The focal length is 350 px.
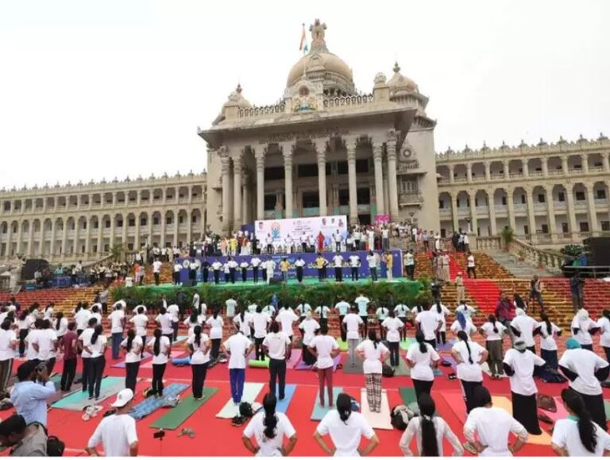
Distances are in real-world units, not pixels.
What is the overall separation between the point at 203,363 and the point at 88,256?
58.7 m

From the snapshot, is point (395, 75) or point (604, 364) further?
point (395, 75)

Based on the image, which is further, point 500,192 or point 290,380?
point 500,192

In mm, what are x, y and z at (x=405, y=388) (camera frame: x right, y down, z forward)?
(2180, 3429, 7566)

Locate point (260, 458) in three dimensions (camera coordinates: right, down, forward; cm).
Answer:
(-43, 216, 330)

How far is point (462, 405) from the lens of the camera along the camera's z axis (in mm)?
6594

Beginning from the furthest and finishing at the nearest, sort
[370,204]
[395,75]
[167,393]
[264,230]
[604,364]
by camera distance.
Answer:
[395,75]
[370,204]
[264,230]
[167,393]
[604,364]

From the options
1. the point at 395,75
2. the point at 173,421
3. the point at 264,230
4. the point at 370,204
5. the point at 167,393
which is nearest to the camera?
the point at 173,421

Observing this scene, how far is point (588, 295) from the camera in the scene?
610 inches

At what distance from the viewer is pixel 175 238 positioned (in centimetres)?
5547

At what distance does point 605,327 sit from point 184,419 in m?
8.94

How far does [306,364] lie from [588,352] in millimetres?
6381

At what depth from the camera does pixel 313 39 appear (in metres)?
47.2

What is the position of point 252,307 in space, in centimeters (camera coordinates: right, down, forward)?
(-158, 232, 1041)

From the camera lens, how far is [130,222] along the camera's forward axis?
5841 cm

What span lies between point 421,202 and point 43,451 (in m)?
37.3

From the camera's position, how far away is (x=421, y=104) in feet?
140

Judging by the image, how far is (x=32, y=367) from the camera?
471 centimetres

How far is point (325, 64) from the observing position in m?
43.2

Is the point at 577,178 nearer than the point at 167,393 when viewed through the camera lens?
No

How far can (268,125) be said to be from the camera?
3080 cm

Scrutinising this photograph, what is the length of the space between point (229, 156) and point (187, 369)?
25.7 meters

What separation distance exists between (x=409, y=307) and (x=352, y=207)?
1634 cm
